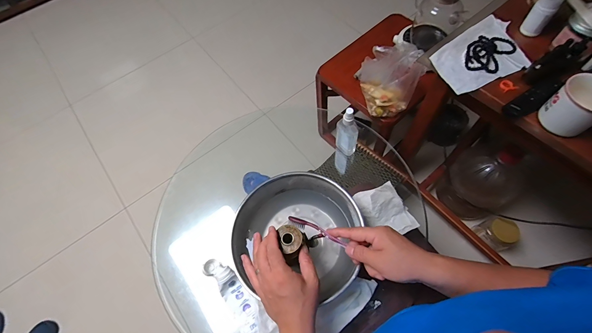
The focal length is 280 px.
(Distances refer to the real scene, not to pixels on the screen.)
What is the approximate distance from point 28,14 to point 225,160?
1760mm

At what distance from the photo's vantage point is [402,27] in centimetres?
99.8

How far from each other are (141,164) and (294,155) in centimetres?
87.6

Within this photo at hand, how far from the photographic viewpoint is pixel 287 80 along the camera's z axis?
5.757 ft

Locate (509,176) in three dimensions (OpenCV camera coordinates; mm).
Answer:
(712, 34, 917)

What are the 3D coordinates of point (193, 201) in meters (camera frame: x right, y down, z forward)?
(-0.504, 0.173, 1.433)

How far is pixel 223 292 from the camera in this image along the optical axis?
0.556 meters

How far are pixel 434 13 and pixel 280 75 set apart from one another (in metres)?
1.083

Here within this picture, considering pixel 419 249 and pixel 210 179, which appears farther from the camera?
pixel 210 179

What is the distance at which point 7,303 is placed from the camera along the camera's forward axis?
119.5cm

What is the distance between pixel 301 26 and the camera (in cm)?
229.7

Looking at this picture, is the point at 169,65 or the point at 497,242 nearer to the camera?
the point at 497,242

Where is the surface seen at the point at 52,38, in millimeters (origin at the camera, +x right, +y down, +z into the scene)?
(-1570, -825, 1896)

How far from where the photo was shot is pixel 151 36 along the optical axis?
186.1 cm

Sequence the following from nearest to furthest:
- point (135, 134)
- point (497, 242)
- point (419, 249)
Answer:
1. point (419, 249)
2. point (497, 242)
3. point (135, 134)

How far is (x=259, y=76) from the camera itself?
5.846 ft

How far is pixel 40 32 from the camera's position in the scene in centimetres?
189.7

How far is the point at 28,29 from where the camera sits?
1906 mm

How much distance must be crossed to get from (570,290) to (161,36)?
2164 millimetres

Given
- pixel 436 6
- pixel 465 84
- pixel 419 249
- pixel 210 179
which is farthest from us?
pixel 210 179

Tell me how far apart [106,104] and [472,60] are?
189.3 cm

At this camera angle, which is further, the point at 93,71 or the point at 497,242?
the point at 93,71

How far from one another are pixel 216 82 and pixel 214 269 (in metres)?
1.402
